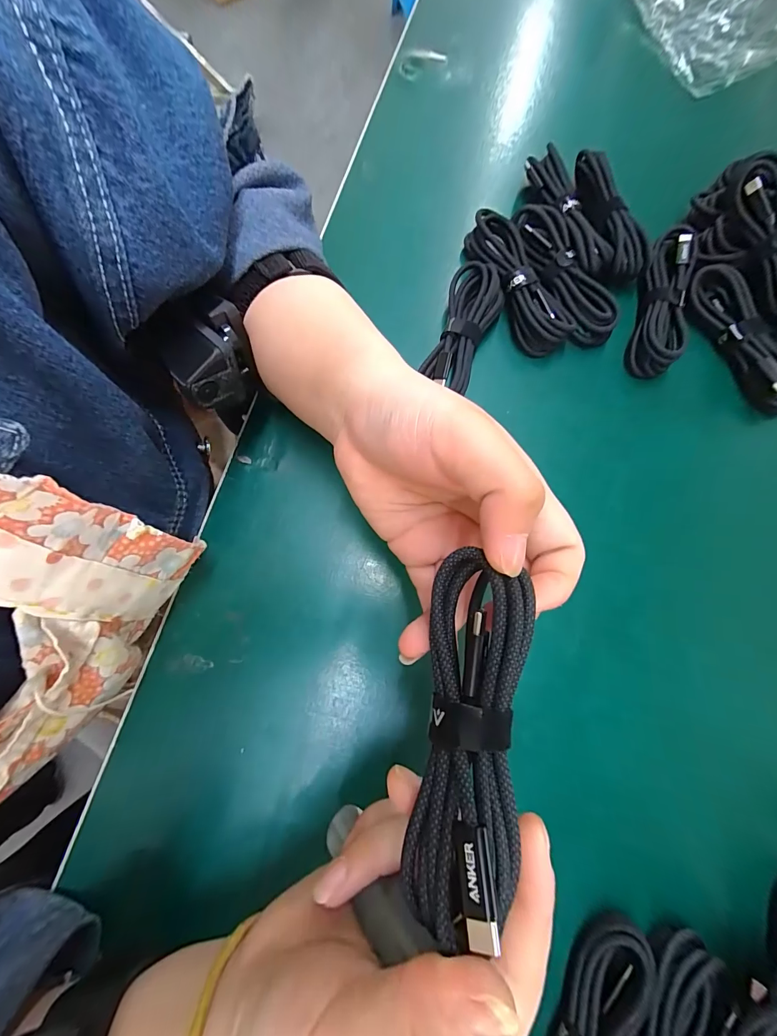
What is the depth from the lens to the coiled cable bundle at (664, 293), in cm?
27.3
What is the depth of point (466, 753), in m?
0.103
